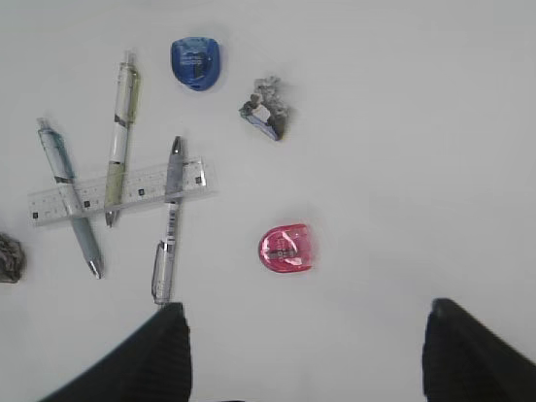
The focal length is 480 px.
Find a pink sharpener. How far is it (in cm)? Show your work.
Position in the image: (285, 248)
Edge pixels: (259, 248), (312, 248)
Size in the image = 312 - 259 = 53 px
Real size ~ 4.0 cm
Depth = focal length * real size / size in the image = 480 * 4.0 / 53 = 36.2 cm
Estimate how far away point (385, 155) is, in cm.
36.8
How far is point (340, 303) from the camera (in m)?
0.374
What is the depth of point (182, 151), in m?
0.395
